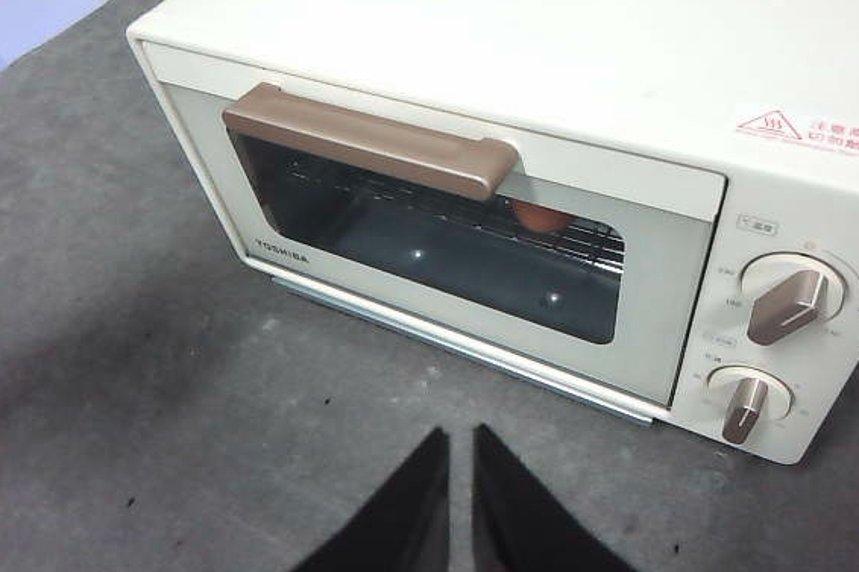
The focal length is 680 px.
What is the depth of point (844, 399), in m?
0.392
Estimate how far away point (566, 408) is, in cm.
40.6
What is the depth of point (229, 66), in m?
0.323
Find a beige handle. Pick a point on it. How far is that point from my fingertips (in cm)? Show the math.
Where the fingertips would meet: pixel (462, 447), depth ≈ 12.3 cm
Beige handle: pixel (456, 164), depth ≈ 26.7 cm
Forward = object depth − fingertip depth = 26.7 − 12.3 = 14.4 cm
Right of the fingertips ≈ -0.1 cm
Down from the fingertips ≈ -7.6 cm
Total distance = √(forward² + right² + down²) = √(14.4² + (-0.1)² + (-7.6)²) = 16.3 cm
